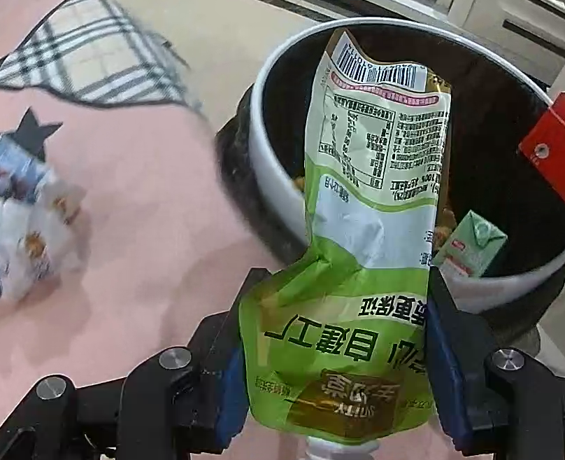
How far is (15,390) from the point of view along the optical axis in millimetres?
149

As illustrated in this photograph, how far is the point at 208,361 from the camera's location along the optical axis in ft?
0.28

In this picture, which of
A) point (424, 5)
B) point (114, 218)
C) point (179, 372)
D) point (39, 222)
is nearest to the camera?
point (179, 372)

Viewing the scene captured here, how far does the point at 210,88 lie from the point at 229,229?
854 millimetres

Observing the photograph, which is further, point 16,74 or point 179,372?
point 16,74

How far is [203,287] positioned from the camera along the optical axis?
7.28 inches

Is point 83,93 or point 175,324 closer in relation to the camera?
point 175,324

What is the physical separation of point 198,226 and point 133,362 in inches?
2.74

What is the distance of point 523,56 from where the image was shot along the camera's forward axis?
3.186 ft

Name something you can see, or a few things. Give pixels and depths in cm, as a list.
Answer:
- green pouch (361, 270): 10.3 cm

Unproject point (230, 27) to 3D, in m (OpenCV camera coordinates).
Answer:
(-0.156, -0.548, 1.092)

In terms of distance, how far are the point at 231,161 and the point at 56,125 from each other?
0.361ft

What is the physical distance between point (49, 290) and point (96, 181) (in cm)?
6.1

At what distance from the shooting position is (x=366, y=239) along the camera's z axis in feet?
0.34

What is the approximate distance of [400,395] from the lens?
10.2 cm

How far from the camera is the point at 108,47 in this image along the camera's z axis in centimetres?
25.8

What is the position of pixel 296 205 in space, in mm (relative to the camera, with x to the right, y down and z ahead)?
(6, -10, 178)

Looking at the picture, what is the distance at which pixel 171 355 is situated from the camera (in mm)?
86
